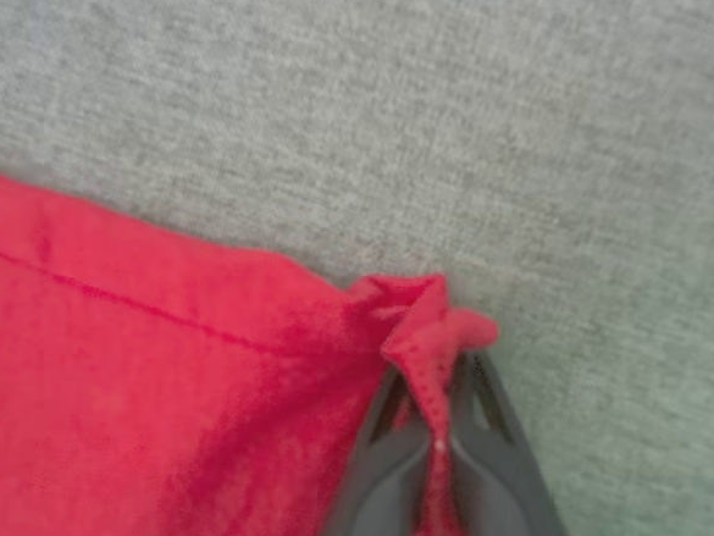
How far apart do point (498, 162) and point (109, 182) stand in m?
0.06

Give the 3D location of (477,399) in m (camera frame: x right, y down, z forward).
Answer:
(0.017, 0.019, 0.084)

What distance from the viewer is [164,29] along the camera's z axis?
104mm

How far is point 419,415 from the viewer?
80 mm

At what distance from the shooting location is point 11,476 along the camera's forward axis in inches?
3.80

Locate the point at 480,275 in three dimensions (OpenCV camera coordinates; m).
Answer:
(0.020, 0.001, 0.095)

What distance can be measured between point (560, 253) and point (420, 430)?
0.125 feet

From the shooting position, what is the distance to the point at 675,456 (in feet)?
0.29

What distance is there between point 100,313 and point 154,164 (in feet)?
0.08

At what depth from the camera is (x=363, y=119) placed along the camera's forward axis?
9.9 centimetres

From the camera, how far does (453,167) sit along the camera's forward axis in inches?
3.82

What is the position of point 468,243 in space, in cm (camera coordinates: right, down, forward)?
(1.8, -0.4, 9.5)

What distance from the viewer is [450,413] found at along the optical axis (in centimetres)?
7.9

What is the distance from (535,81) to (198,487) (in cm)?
8.4

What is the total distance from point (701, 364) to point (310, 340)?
63mm

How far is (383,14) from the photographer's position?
10.1 centimetres

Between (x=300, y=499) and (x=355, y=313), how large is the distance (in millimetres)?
30

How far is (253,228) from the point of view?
3.91 inches
